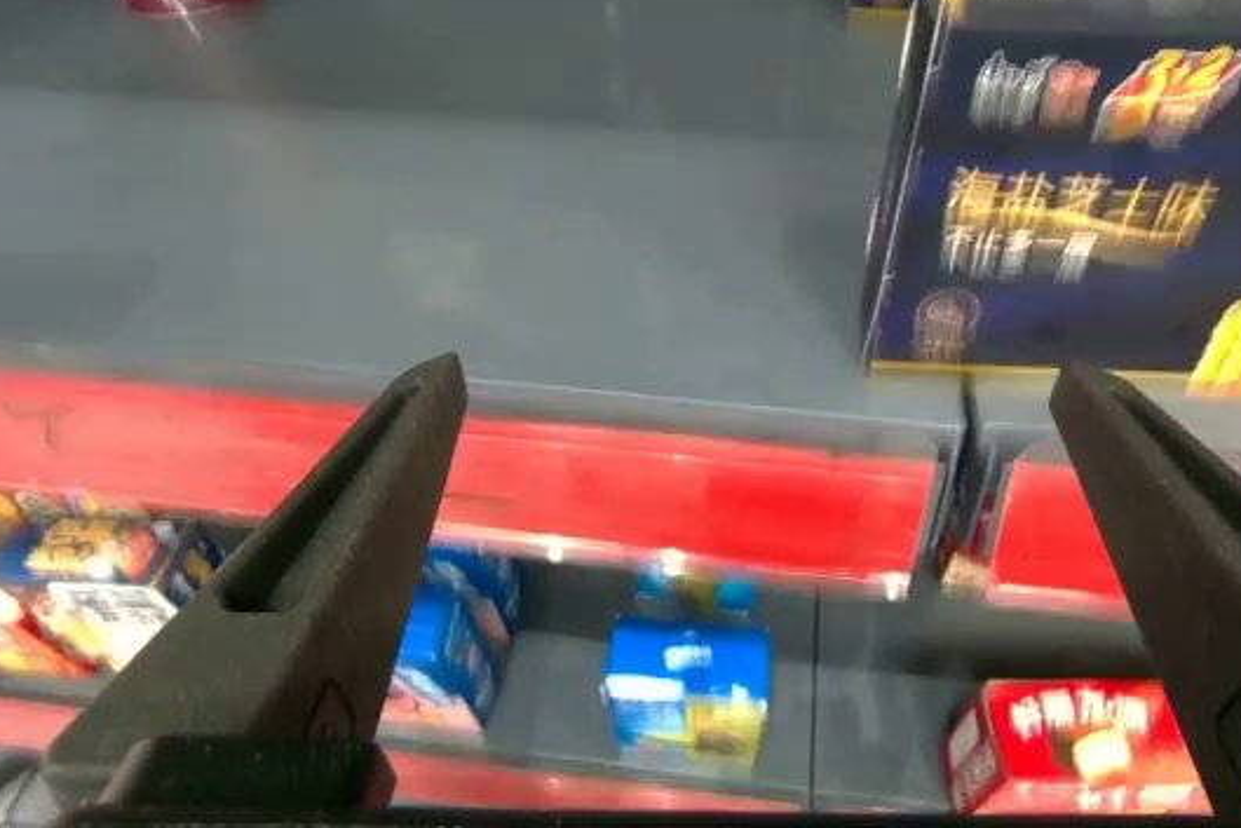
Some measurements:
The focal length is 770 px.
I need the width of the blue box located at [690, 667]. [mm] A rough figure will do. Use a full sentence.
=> For the blue box located at [690, 667], the width is 91 millimeters.
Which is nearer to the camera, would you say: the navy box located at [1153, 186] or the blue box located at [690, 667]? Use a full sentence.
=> In this photo, of the navy box located at [1153, 186] and the blue box located at [690, 667], the one closer to the camera is the navy box.
